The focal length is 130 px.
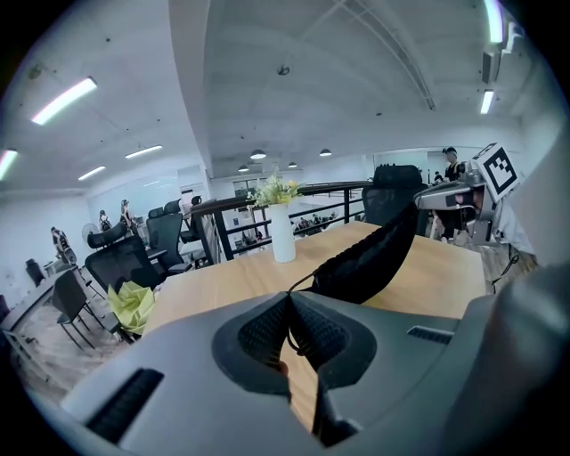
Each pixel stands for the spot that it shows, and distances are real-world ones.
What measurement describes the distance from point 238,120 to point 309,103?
7.001 feet

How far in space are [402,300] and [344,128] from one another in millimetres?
5953

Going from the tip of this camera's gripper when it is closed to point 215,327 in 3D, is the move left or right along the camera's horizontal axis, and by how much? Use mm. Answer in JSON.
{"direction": "left", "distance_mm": 43}

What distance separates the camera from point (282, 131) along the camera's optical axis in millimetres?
4298

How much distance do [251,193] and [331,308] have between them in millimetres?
414

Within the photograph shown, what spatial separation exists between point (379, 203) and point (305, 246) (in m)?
0.680

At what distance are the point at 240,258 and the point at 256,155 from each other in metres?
4.184

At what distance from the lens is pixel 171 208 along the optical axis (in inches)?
51.98

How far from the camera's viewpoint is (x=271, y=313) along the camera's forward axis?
81 millimetres

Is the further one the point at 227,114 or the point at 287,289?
the point at 227,114

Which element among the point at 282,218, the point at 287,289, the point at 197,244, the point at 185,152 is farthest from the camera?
the point at 185,152

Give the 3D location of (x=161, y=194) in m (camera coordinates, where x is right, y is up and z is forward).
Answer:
(-4.048, 1.054, 3.405)

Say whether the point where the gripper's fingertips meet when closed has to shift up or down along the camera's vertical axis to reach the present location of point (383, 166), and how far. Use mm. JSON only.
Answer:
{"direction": "up", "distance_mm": 499}

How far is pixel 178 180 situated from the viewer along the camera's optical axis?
376.0 centimetres

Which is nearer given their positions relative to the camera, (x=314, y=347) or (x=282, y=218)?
(x=314, y=347)

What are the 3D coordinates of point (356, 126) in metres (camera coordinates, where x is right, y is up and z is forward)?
(2.601, 3.709, 3.914)

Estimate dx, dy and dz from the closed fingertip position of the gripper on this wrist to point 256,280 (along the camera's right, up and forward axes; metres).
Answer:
(-0.110, -0.131, 0.330)

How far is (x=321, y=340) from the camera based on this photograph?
0.070m

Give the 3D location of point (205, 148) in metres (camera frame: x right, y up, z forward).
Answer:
(-1.728, 1.691, 2.397)

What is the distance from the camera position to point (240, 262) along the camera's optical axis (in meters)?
0.564

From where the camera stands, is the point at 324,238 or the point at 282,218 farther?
the point at 324,238

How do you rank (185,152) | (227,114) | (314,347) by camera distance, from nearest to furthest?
(314,347) < (227,114) < (185,152)

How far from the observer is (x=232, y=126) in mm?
3511

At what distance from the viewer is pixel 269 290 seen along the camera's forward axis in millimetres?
383

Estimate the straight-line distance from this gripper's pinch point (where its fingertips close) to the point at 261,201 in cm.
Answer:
38.7

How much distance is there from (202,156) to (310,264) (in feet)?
12.109

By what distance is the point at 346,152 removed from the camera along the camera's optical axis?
5154 millimetres
